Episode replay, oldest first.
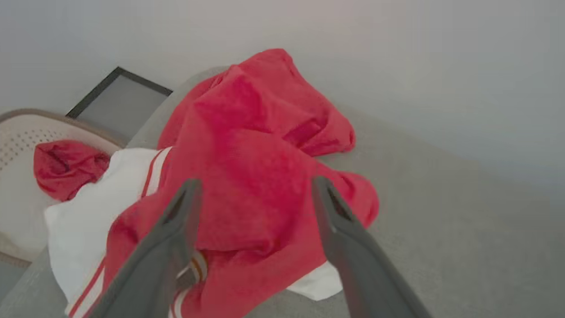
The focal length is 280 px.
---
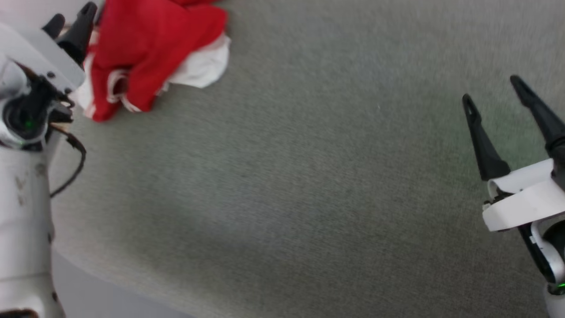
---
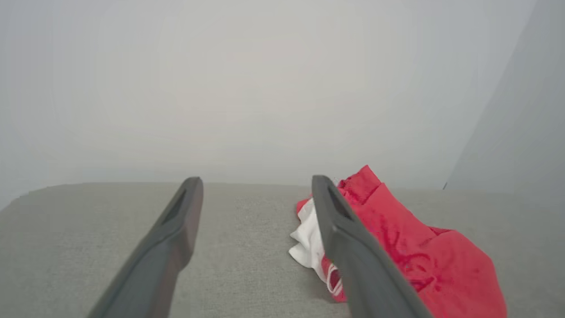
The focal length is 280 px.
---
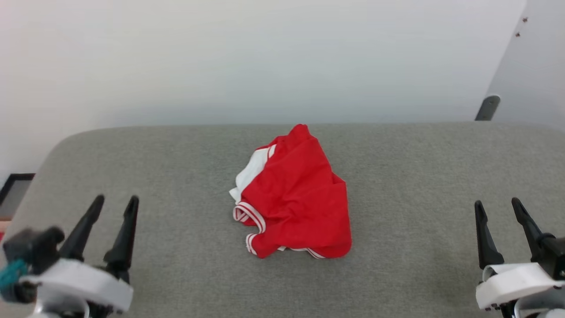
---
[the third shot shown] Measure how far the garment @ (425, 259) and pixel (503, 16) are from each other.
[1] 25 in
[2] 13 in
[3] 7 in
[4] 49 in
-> 1
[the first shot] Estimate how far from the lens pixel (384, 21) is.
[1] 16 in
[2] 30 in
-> 1
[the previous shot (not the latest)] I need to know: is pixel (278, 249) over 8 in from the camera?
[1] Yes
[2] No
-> 1
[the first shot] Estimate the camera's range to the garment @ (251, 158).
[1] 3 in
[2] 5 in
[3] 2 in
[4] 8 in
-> 4
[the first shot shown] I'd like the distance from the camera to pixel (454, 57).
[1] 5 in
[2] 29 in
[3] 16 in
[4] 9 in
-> 3
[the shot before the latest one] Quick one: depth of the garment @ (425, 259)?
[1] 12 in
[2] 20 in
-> 1
